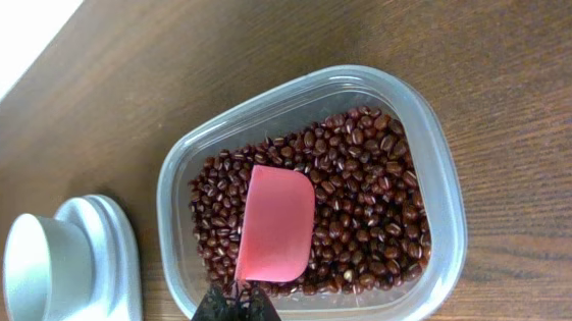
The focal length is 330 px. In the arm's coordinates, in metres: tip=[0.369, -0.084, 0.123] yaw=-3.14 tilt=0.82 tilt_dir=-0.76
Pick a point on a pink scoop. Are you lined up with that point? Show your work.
Pink scoop: pixel (278, 218)
Going straight down, the gripper lands at: (354, 267)
Gap right in the picture ≈ 0.003 m
Gap up in the picture ≈ 0.024 m
Picture right, in the arm's axes = (cos(yaw), sin(yaw)) = (cos(-3.14), sin(-3.14)) = (-1.000, -0.002)
Picture up, in the arm's axes = (-sin(yaw), cos(yaw)) = (0.002, -1.000)
Move = gap right · picture right + gap up · picture up = 0.003 · (-1.000, -0.002) + 0.024 · (0.002, -1.000) = (-0.003, -0.024) m
Target = tip + move = (0.369, -0.084) + (-0.003, -0.024) = (0.366, -0.108) m
Length of the move = √((-0.003)² + (-0.024)²) = 0.024 m
Lined up (within 0.02 m)? 0.024 ≥ 0.02, so no
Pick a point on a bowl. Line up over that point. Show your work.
Bowl: pixel (325, 317)
Going straight down, the gripper lands at: (354, 267)
Gap right in the picture ≈ -0.004 m
Gap up in the picture ≈ -0.019 m
Picture right, in the arm's axes = (cos(yaw), sin(yaw)) = (cos(-3.14), sin(-3.14)) = (-1.000, -0.002)
Picture up, in the arm's axes = (-sin(yaw), cos(yaw)) = (0.002, -1.000)
Move = gap right · picture right + gap up · picture up = -0.004 · (-1.000, -0.002) + (-0.019) · (0.002, -1.000) = (0.004, 0.019) m
Target = tip + move = (0.369, -0.084) + (0.004, 0.019) = (0.373, -0.065) m
Length of the move = √(0.004² + 0.019²) = 0.019 m
Lined up to begin with (within 0.02 m)? 0.019 < 0.02, so yes
